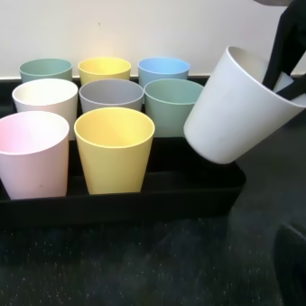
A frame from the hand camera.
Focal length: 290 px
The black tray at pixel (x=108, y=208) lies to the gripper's left.
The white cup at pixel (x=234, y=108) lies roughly 165 mm from the fingertips.
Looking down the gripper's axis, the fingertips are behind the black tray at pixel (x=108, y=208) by 150 mm.
